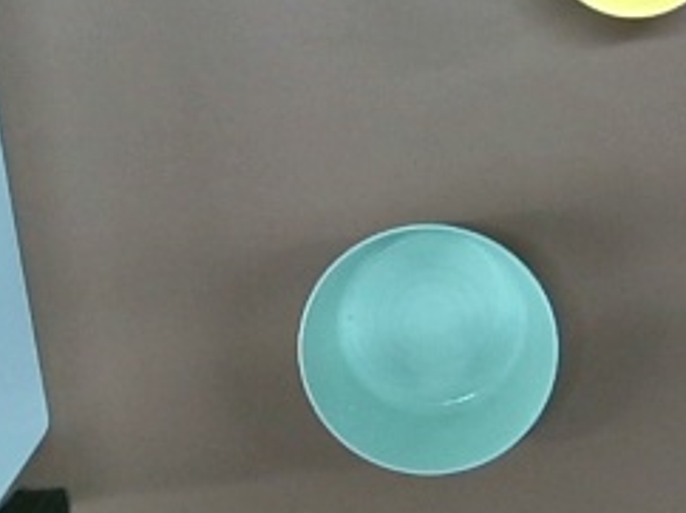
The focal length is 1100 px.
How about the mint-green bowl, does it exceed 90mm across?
yes
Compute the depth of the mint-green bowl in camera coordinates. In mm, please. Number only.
554
